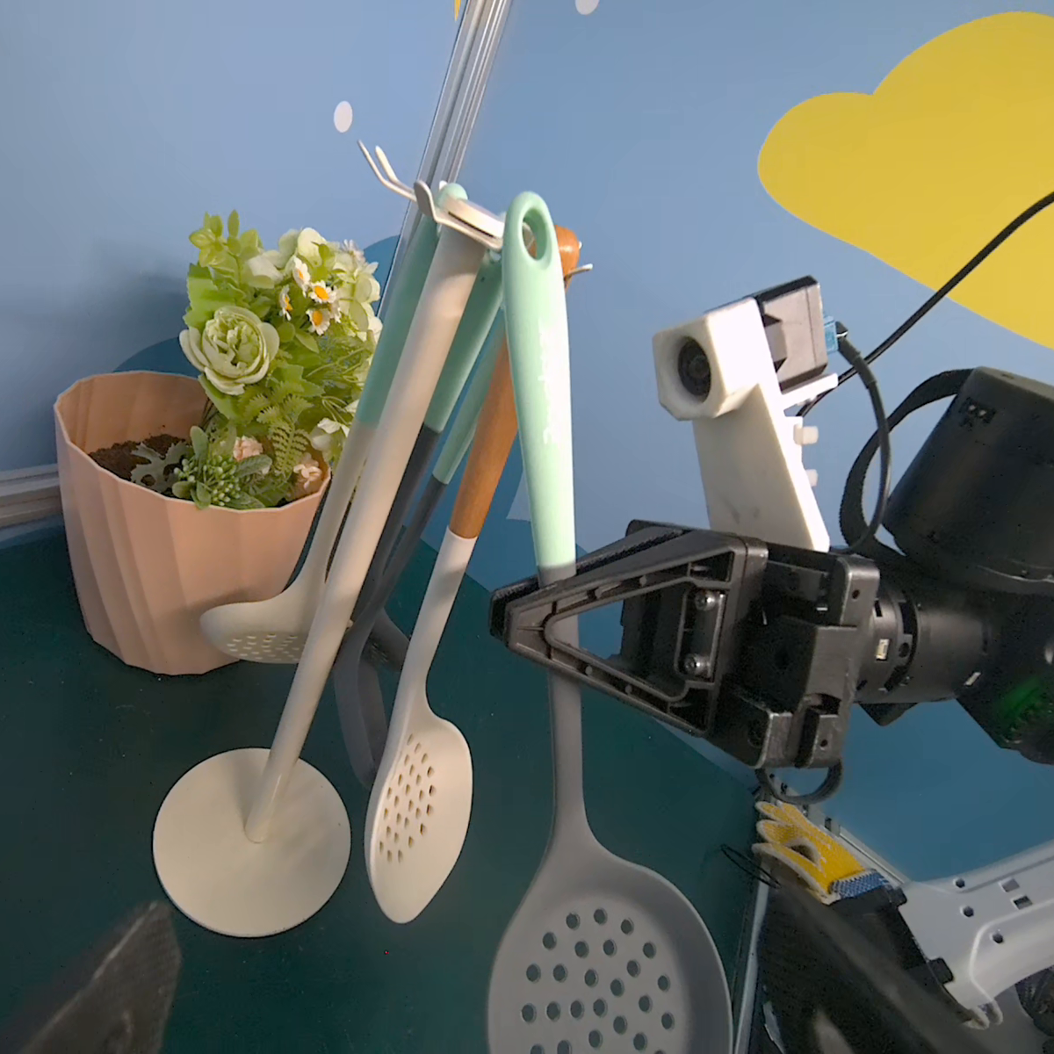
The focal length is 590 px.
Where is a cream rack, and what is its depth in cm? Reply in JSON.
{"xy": [249, 845], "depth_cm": 41.9}
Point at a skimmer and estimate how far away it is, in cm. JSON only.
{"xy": [598, 968], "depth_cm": 23.8}
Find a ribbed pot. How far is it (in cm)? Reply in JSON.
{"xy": [151, 567], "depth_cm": 41.8}
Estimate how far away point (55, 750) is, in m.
0.41
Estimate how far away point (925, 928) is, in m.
0.42
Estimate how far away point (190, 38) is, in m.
0.43
